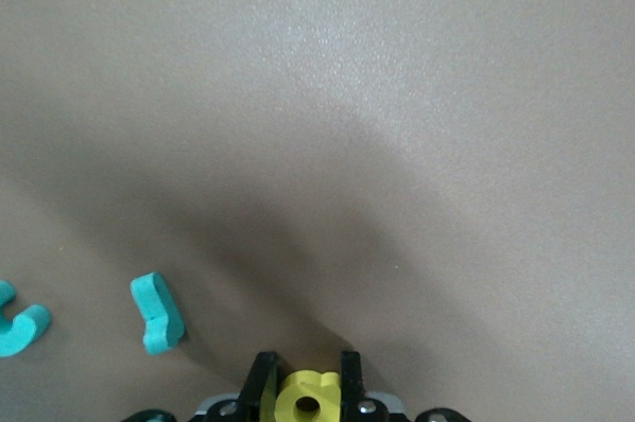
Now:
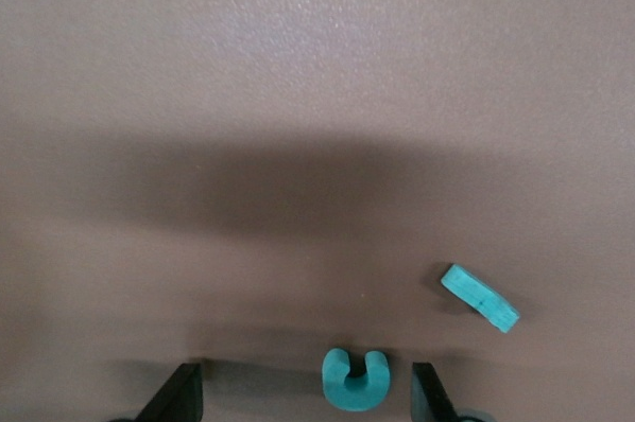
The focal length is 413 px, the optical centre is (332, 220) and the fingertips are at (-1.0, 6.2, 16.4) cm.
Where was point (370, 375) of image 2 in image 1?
[14, 324]
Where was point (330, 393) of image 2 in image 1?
out of view
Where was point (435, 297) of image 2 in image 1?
[120, 287]
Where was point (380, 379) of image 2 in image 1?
[22, 331]
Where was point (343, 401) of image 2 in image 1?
out of view
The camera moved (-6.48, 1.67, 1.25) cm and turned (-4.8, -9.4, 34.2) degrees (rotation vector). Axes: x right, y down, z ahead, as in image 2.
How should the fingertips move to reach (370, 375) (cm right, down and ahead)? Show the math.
Same point in image 1: (14, 324)
Lens distortion: small
Corrected for the turn = (14, 324) rotated by (4.8, 9.4, -34.2) degrees = (202, 406)
Parallax in x = 202 - 370 = -168 px
Pixels from centre = 202 - 332 = -130 px
Depth = (focal length × move right - pixels from centre × move ahead) / parallax = (413 × (-6.48) - (-130) × 1.25) / (-168) = (-2676.24 - (-162.5)) / (-168) = -2513.74 / (-168) = 15.0 cm
Right of the camera = (x - centre x) × depth / focal length = (370 - 332) × 15.0 / 413 = 1.4 cm
Down from the camera = (y - centre y) × depth / focal length = (375 - 220) × 15.0 / 413 = 5.6 cm
From the fingertips = (right, down, depth) - fingertips = (1.4, 5.6, 15.0) - (-1.0, 6.2, 16.4) = (2.4, -0.6, -1.4) cm
If I closed now, would that point be between the fingertips? maybe
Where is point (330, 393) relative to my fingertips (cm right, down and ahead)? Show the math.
Same point in image 1: out of view, so can't triangulate
Depth by eye ≈ 14.7 cm
Right of the camera = (x - centre x) × depth / focal length = (330 - 332) × 14.7 / 413 = -0.1 cm
Down from the camera = (y - centre y) × depth / focal length = (393 - 220) × 14.7 / 413 = 6.2 cm
From the fingertips = (right, down, depth) - fingertips = (-0.1, 6.2, 14.7) - (-1.0, 6.2, 16.4) = (0.9, 0.0, -1.7) cm
If I closed now, would that point be between the fingertips? yes
